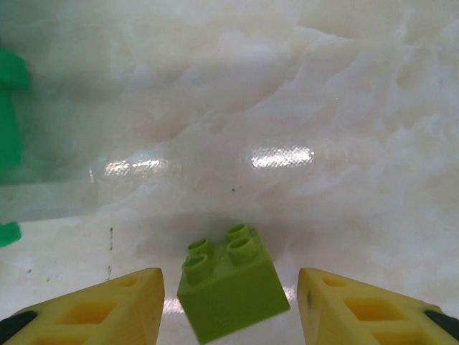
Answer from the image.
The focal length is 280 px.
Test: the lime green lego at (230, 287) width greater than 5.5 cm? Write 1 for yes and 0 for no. 0
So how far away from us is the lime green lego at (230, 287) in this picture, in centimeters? about 9.0 cm
